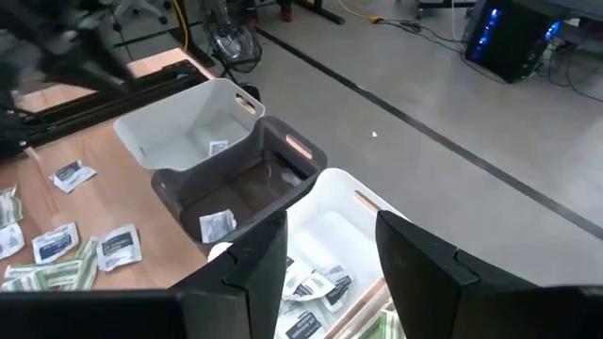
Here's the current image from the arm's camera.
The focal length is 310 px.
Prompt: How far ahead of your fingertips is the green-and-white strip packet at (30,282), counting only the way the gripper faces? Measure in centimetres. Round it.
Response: 19 cm.

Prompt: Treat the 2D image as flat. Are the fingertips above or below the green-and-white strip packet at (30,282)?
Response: Above.

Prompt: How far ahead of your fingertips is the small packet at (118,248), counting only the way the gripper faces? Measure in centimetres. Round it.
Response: 23 cm.

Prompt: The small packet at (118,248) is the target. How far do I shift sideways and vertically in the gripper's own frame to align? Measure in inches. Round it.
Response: 10 in left and 7 in down.

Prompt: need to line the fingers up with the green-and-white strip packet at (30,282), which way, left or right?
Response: Left.

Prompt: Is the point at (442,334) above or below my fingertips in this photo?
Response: Below.

